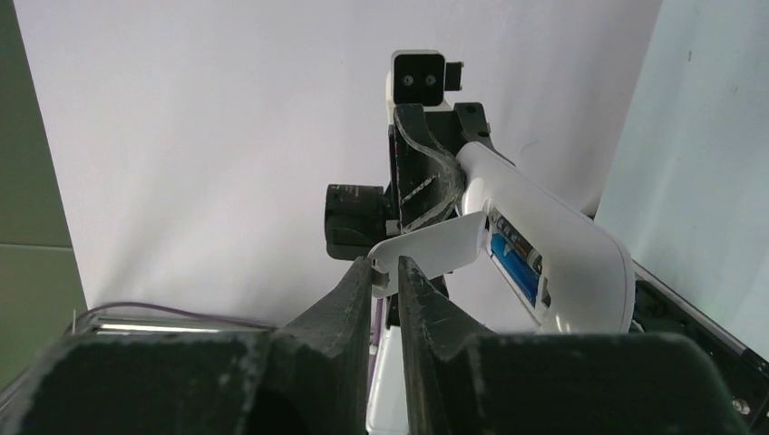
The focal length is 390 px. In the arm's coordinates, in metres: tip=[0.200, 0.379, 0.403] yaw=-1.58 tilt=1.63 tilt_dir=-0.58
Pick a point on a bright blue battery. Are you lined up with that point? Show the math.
Bright blue battery: at (516, 267)
Spot straight below the gripper: (444, 270)
Error right in the image ≈ 0.006 m
Error up in the image ≈ -0.005 m
Image right, in the arm's axes = (cos(yaw), sin(yaw)) = (cos(-1.58), sin(-1.58)) = (-0.009, -1.000)
Image up, in the arm's axes = (-sin(yaw), cos(yaw)) = (1.000, -0.009)
Move = error right × image right + error up × image up = 0.006 × (-0.009, -1.000) + (-0.005) × (1.000, -0.009) = (-0.005, -0.006) m
Goal = tip + move = (0.200, 0.379) + (-0.005, -0.006) = (0.195, 0.373) m
Distance to move = √((-0.005)² + (-0.006)²) = 0.008 m
Lined up (within 0.02 m)? 0.008 < 0.02, so yes
